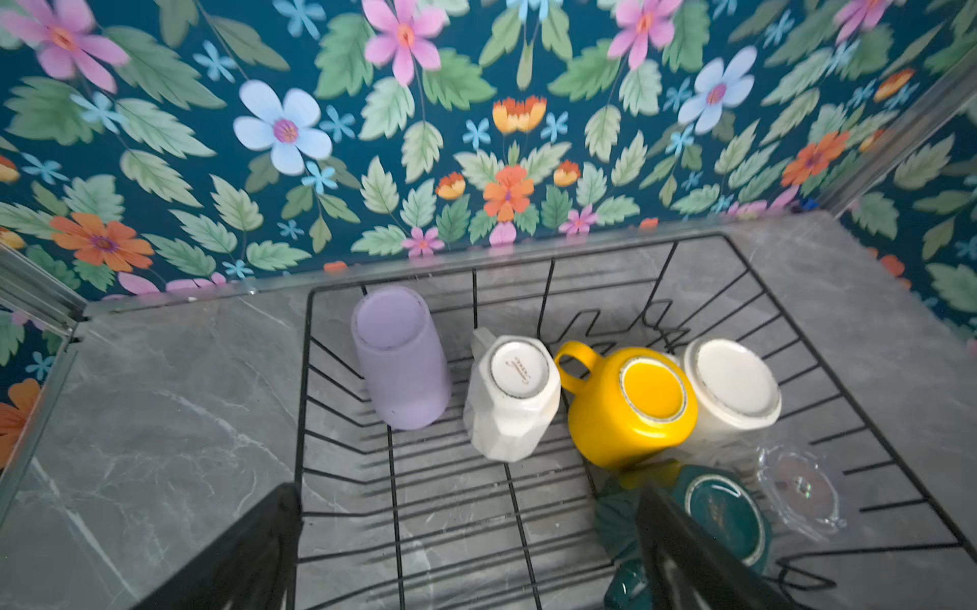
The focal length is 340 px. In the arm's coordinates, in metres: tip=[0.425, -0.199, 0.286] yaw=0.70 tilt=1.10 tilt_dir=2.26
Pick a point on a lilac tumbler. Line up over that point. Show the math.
Lilac tumbler: at (401, 359)
Spot straight below the gripper: (455, 555)
Error right in the image ≈ -0.043 m
Error up in the image ≈ 0.108 m
Image right, in the arm's axes = (cos(yaw), sin(yaw)) = (cos(0.70), sin(0.70)) = (0.765, 0.644)
Image up, in the arm's axes = (-sin(yaw), cos(yaw)) = (-0.644, 0.765)
Move = error right × image right + error up × image up = -0.043 × (0.765, 0.644) + 0.108 × (-0.644, 0.765) = (-0.102, 0.055) m
Target = tip + move = (0.425, -0.199) + (-0.102, 0.055) = (0.323, -0.144) m
Distance to move = √((-0.102)² + 0.055²) = 0.116 m
Already lined up (within 0.02 m)? 0.116 ≥ 0.02, so no
